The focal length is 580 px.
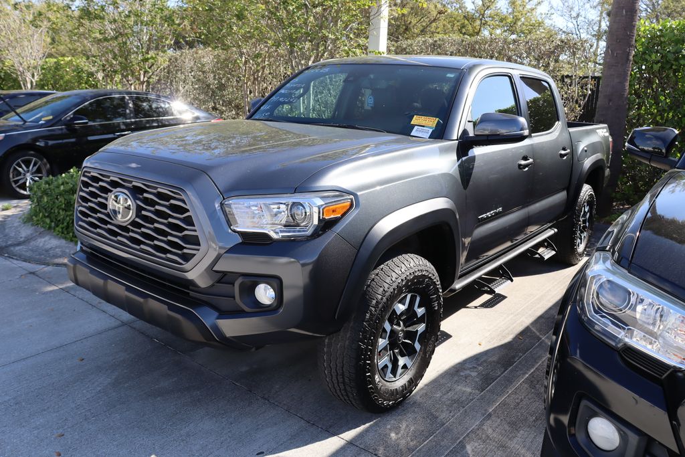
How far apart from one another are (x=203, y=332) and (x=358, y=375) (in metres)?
0.78

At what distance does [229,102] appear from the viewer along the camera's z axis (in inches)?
547

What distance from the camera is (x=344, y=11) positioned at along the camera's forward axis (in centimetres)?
805

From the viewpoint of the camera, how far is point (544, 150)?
4391mm

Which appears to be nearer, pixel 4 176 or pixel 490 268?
pixel 490 268

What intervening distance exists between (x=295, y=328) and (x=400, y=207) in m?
0.81

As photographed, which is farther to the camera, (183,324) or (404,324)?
(404,324)

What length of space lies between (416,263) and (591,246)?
165 inches

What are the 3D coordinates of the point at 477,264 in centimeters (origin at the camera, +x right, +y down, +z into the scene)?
(89, 24, 382)

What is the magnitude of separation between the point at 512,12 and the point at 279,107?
26122 mm

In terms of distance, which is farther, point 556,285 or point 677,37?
point 677,37

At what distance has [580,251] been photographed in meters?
5.55

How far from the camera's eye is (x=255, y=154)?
2838 millimetres

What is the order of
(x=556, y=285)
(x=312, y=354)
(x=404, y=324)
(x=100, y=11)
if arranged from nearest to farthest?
(x=404, y=324)
(x=312, y=354)
(x=556, y=285)
(x=100, y=11)

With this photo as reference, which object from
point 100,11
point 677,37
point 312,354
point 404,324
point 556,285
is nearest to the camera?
point 404,324

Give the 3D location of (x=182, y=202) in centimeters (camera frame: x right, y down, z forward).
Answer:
(-71, -12, 260)

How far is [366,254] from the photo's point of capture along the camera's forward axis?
2670mm

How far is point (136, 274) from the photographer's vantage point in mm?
2971

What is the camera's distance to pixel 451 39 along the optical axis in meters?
11.1

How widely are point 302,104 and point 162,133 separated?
3.61 feet

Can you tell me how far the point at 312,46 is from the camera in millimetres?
8523

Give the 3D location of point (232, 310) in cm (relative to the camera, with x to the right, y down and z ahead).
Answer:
(-49, 37, 258)

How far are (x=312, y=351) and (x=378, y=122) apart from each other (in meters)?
1.55
